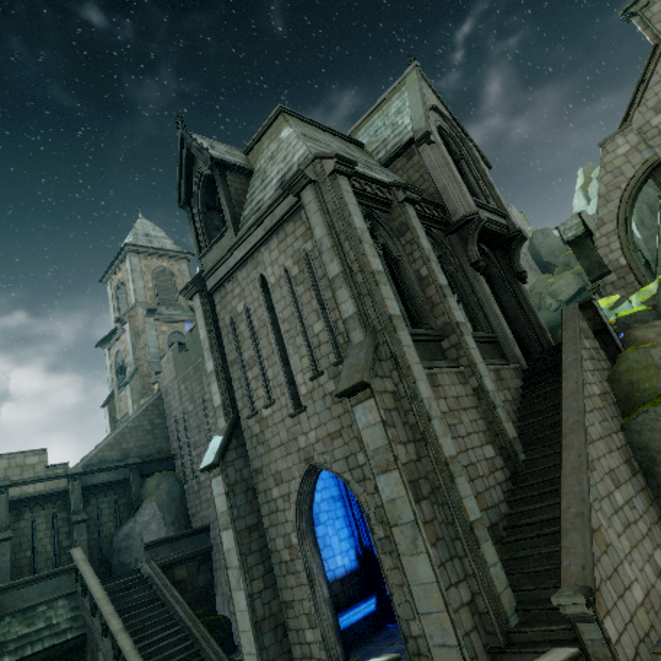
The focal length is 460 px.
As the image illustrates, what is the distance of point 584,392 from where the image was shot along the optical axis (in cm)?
1198

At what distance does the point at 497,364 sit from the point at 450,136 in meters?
11.7

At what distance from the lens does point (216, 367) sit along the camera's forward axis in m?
16.1

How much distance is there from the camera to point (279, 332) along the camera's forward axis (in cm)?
1477

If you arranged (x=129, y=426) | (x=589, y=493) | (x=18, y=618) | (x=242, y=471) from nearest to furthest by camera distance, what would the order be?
(x=589, y=493), (x=242, y=471), (x=18, y=618), (x=129, y=426)

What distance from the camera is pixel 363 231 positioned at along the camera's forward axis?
12.2 meters

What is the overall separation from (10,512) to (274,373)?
49.2 feet

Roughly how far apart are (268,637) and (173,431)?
15.0 m

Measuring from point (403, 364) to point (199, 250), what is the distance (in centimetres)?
1036

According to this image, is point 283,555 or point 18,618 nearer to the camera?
point 283,555

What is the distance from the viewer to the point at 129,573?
64.8 ft

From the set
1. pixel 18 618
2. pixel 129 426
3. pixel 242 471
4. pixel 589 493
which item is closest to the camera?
pixel 589 493

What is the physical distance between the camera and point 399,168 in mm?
19397

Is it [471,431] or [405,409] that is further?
[471,431]

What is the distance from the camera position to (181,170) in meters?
18.5

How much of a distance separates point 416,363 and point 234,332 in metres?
7.51

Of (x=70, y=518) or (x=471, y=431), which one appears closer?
(x=471, y=431)

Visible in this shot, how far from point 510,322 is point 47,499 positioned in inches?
870

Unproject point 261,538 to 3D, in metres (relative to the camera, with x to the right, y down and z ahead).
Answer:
(-2.07, 6.16, 14.43)

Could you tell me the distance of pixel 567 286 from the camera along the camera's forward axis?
142ft

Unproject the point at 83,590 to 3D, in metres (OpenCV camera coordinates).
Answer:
(-9.13, 9.49, 17.83)

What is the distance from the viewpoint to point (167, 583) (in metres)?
19.2

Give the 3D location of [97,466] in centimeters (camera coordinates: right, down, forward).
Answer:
(-1143, 653, 2325)
